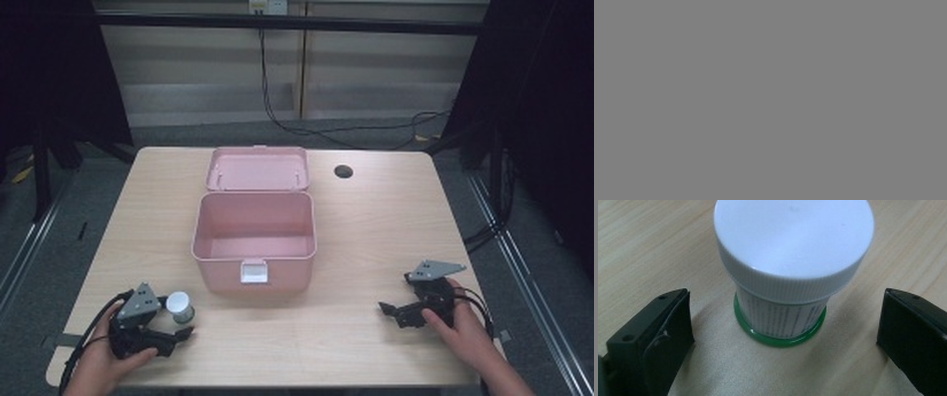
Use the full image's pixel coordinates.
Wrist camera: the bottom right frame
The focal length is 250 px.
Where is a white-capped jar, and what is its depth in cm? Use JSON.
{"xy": [793, 246], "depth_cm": 5.7}
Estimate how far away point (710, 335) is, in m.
0.103
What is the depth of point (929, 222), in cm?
13.6
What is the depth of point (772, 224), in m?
0.061
